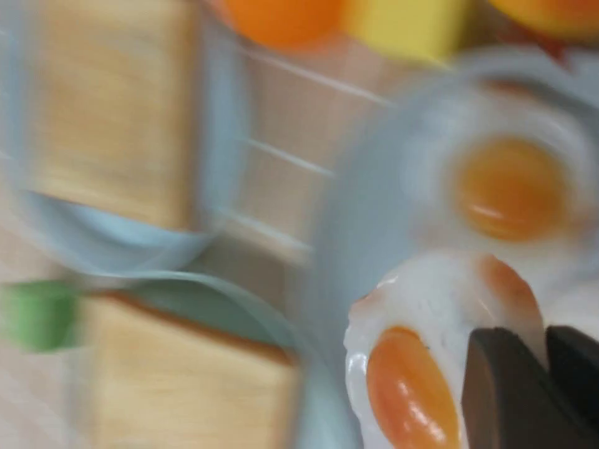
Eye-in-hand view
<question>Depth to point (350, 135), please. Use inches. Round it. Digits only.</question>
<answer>10</answer>
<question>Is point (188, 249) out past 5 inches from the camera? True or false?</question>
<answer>true</answer>
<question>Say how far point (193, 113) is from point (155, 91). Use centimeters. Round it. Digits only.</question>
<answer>2</answer>
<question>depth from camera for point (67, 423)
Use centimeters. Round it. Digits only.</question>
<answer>38</answer>
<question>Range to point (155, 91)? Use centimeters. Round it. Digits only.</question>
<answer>29</answer>
